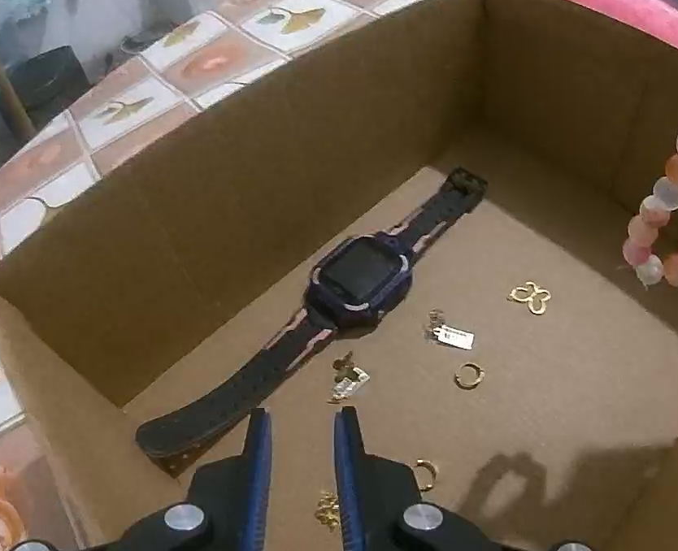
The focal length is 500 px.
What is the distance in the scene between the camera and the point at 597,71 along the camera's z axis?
229 millimetres

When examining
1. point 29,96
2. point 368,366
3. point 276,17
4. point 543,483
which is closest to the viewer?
point 543,483

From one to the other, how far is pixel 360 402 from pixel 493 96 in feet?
0.69

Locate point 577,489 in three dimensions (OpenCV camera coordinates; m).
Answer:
(0.103, 0.089, 0.181)

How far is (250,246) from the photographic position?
0.23 m

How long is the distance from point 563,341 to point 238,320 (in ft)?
0.53

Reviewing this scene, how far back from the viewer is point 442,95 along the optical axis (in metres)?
0.27

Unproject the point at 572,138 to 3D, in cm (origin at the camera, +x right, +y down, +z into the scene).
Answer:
(14.2, -8.4, 27.2)

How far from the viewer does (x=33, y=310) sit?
0.16m

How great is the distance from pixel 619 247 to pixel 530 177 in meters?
0.07

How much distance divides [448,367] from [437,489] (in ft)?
0.19

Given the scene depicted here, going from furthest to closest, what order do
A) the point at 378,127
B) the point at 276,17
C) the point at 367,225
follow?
the point at 276,17, the point at 367,225, the point at 378,127

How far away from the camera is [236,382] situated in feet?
0.73

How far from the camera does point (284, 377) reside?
0.23 m

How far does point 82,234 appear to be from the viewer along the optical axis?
16.6 cm

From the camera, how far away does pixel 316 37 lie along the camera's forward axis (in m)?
0.43

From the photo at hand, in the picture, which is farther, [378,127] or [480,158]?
[480,158]

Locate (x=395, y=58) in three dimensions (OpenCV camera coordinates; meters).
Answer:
(0.029, -0.108, 0.232)

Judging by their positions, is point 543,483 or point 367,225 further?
point 367,225

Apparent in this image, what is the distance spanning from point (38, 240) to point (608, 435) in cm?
24.6

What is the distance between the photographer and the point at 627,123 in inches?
9.20

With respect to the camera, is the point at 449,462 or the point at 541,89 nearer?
the point at 449,462

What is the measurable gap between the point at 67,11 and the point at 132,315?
168.1 centimetres
